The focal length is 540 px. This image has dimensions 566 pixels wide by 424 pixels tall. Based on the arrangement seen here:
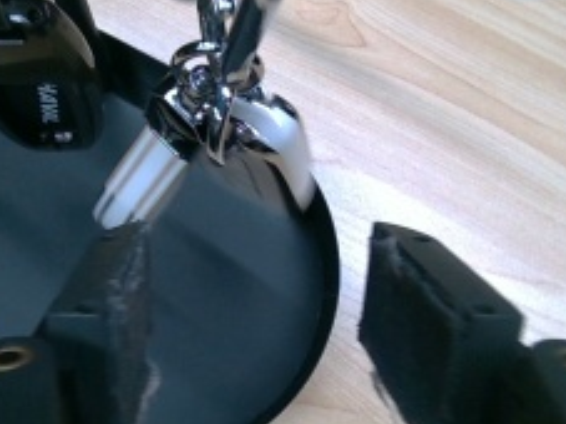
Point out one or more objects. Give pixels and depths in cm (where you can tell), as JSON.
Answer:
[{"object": "silver key fob", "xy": [145, 173]}, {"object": "black fob", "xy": [28, 86], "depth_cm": 14.2}]

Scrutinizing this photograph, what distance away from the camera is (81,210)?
239 millimetres

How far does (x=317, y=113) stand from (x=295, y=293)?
0.089 meters

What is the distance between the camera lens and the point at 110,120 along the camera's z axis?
25.2cm

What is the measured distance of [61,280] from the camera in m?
0.229

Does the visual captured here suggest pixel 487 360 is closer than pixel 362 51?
Yes

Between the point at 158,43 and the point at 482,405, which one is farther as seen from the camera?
the point at 158,43

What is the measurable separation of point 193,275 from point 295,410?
7.3 centimetres

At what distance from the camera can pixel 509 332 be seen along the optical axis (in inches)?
2.97

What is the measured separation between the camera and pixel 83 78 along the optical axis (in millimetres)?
148

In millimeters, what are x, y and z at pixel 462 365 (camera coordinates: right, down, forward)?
(24, 21, 77)

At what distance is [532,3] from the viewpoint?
301 millimetres

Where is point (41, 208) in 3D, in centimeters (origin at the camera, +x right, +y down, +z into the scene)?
(-11.1, -0.2, 23.8)

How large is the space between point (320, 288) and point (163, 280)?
6.9cm

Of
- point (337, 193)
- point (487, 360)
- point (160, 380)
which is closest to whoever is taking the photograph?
point (487, 360)

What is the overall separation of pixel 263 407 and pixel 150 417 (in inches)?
1.86

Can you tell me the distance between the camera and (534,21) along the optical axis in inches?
11.72

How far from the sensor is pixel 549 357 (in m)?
0.072
